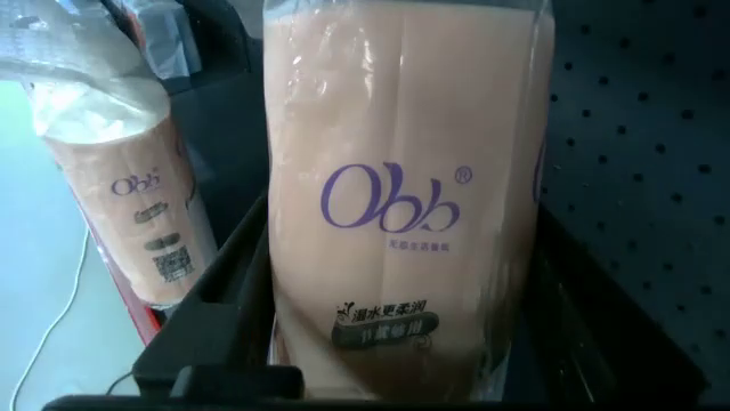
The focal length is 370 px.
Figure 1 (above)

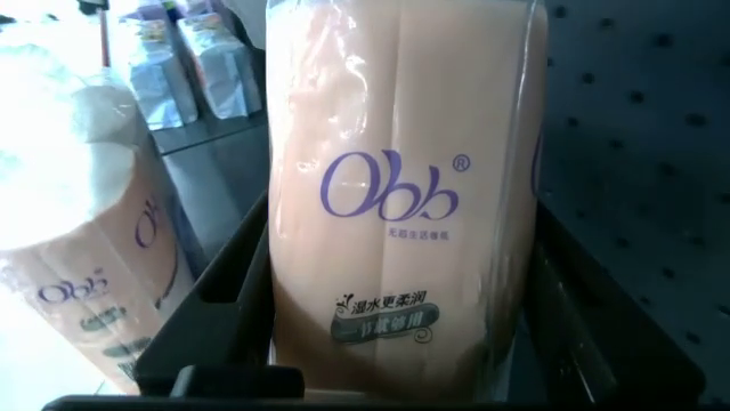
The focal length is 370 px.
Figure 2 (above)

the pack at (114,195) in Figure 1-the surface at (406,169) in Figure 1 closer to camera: The surface at (406,169) in Figure 1
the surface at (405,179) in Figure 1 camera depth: 2.9 inches
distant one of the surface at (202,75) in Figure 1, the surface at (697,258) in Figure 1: The surface at (202,75) in Figure 1
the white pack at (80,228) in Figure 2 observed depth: 6.2 inches
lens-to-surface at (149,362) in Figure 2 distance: 2.5 inches
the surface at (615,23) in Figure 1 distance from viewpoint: 9.0 inches
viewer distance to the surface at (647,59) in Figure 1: 8.9 inches
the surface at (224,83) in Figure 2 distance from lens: 22.5 inches
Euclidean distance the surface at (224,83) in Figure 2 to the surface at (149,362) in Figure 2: 22.9 inches
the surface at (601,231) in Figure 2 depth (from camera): 8.8 inches
